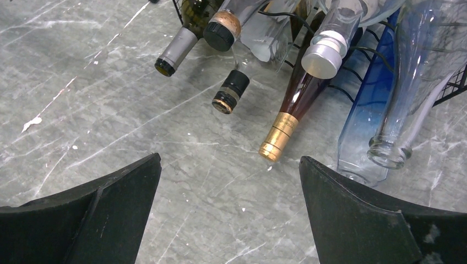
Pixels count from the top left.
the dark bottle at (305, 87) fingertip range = 21.0 centimetres
